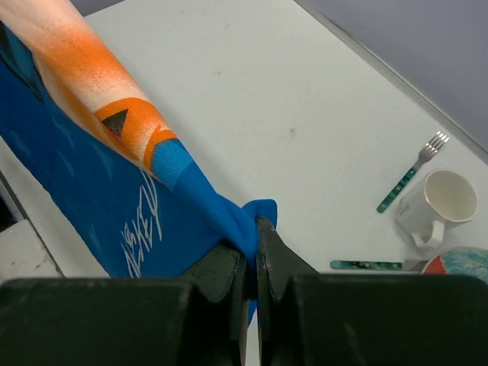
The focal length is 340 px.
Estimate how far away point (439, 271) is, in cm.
52.3
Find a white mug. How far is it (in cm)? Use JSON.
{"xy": [441, 202], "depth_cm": 51.6}
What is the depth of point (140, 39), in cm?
70.0
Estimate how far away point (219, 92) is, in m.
0.66
